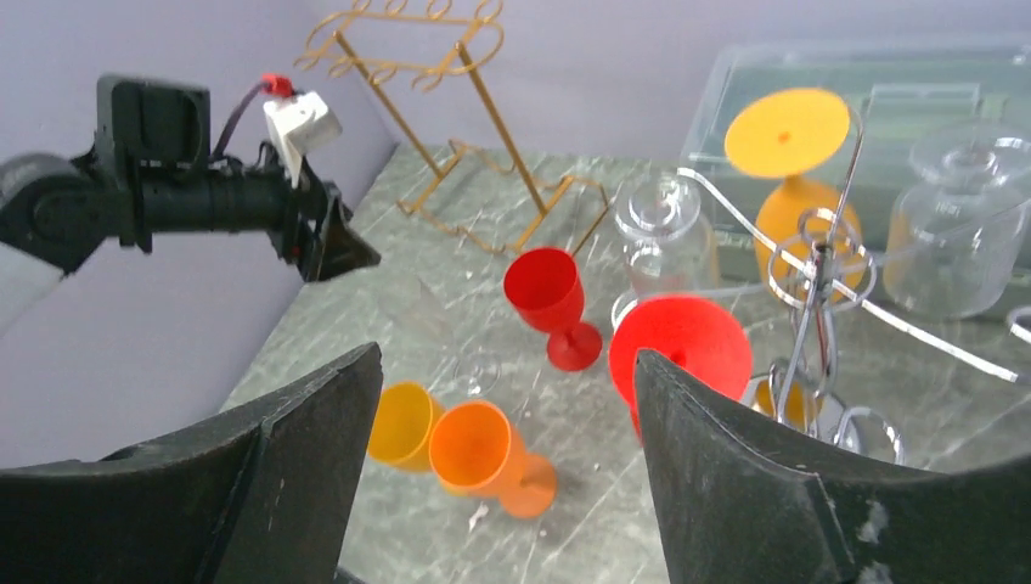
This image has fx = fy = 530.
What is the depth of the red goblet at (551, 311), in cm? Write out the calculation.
Real span ≈ 7.1 cm
Edge pixels: (526, 320), (585, 300)
Span in the image = sqrt((585 - 526)^2 + (320 - 300)^2) = 62 px
Distance = focal length * real span / span in the image = 530 * 7.1 / 62 = 60.7 cm
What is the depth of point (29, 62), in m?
0.612
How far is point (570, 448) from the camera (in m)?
0.632
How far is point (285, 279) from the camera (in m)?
0.941
